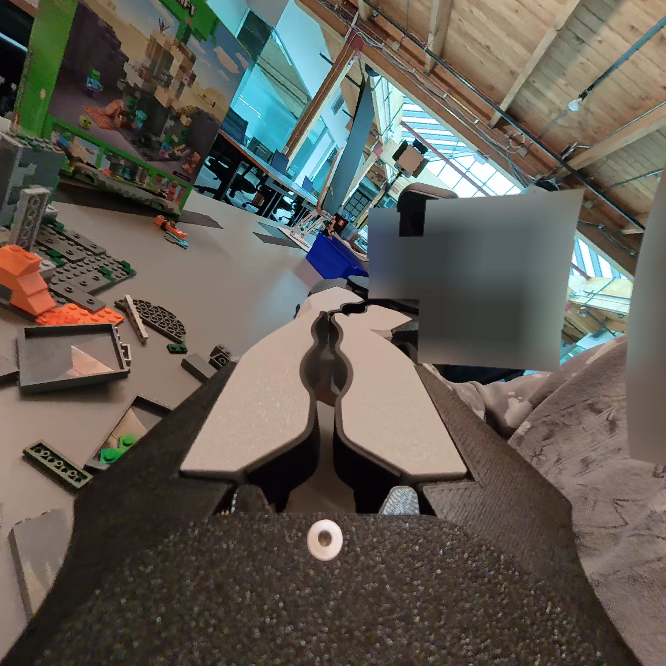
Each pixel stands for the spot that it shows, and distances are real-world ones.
* **distance the point at x=153, y=480 to the point at x=52, y=285:** 9.7 inches.
* **distance the point at x=303, y=281 to the point at x=616, y=306:** 254.5 inches.
* **distance the point at x=466, y=455 to the point at x=234, y=1:** 280.1 inches.
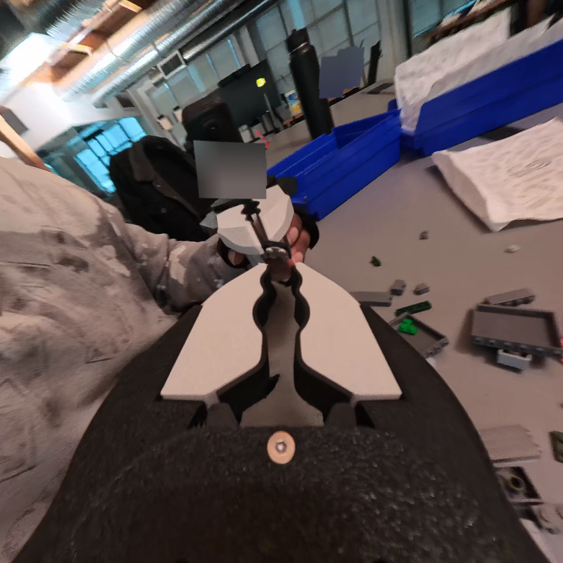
* **distance the point at x=254, y=318 to the point at x=227, y=392:** 1.2 inches.
* **distance the point at x=521, y=369 to the point at x=244, y=361:** 8.5 inches.
* **distance the point at x=154, y=350 to the point at x=24, y=54:** 187.0 inches.
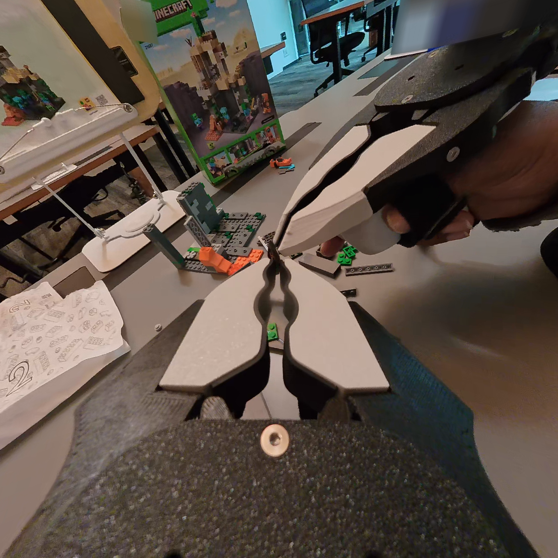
* **distance the point at x=544, y=59 to the point at x=281, y=371:** 9.3 inches.
* **distance the point at x=13, y=27 to the point at x=254, y=159:** 14.4 inches.
* **distance the point at x=203, y=362 to the point at x=45, y=280:** 22.1 inches.
